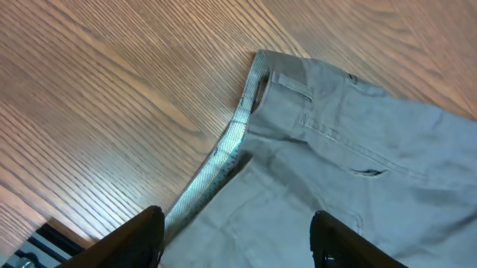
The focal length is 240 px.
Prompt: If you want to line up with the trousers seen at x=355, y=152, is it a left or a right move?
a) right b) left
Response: a

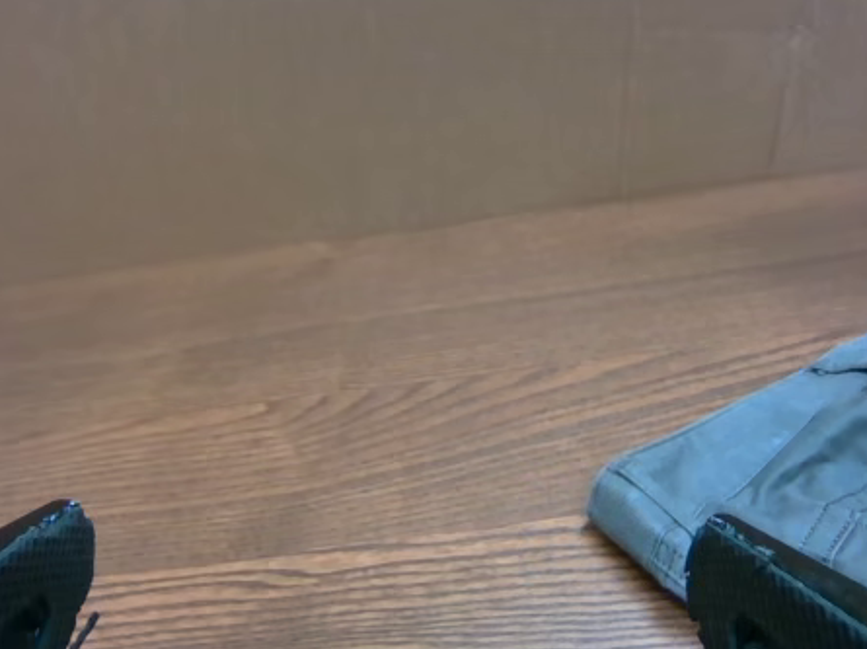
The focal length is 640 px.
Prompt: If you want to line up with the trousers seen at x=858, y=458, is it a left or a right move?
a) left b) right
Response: b

